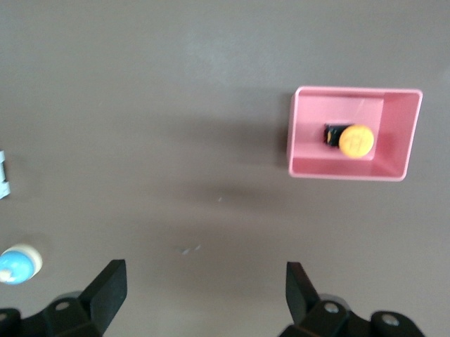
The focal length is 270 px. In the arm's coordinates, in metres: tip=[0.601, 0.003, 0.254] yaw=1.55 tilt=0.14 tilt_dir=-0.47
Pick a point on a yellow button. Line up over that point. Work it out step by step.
Yellow button: pixel (356, 141)
Where the gripper would land: (228, 168)
Gap right in the picture ~ 0.153 m
Gap up in the picture ~ 0.053 m
Picture right, in the arm's axes = (cos(yaw), sin(yaw)) = (cos(1.55), sin(1.55)) = (0.021, 1.000)
Picture up, in the arm's axes = (-sin(yaw), cos(yaw)) = (-1.000, 0.021)
Move = gap right * picture right + gap up * picture up = 0.153 * (0.021, 1.000) + 0.053 * (-1.000, 0.021) = (-0.050, 0.154) m
Goal = tip + move = (0.601, 0.003) + (-0.050, 0.154) = (0.551, 0.157) m
Distance to move = sqrt((-0.050)**2 + 0.154**2) = 0.162 m
Already lined up (within 0.02 m)? 0.162 >= 0.02, so no
